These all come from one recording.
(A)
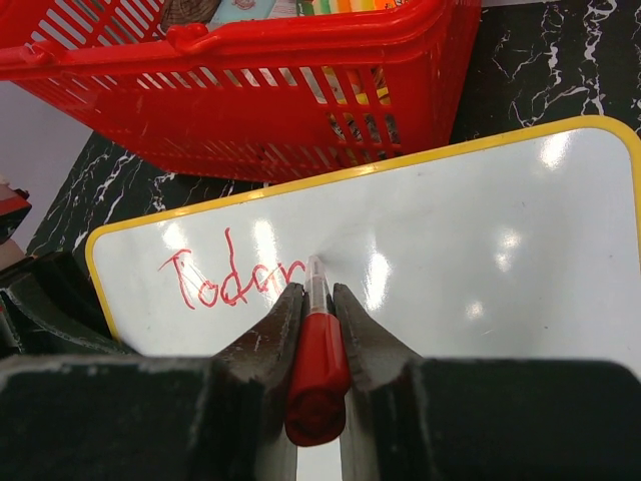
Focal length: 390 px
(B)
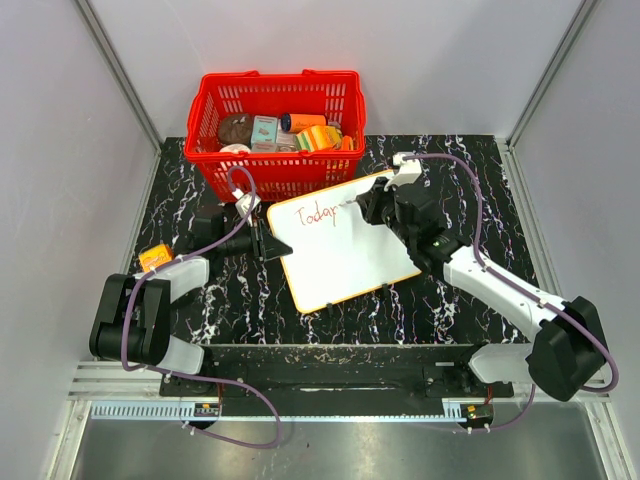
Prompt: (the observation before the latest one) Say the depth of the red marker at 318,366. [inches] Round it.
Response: ~3 in

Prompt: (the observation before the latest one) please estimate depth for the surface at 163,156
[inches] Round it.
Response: ~19 in

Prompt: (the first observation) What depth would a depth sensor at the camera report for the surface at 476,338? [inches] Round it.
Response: ~9 in

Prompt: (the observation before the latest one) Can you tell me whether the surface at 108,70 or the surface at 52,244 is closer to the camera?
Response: The surface at 108,70

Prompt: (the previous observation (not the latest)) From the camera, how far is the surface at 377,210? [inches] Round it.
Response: ~9 in

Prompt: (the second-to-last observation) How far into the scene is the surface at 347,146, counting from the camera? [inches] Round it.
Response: ~13 in

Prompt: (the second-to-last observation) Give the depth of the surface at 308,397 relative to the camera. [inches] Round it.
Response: ~3 in

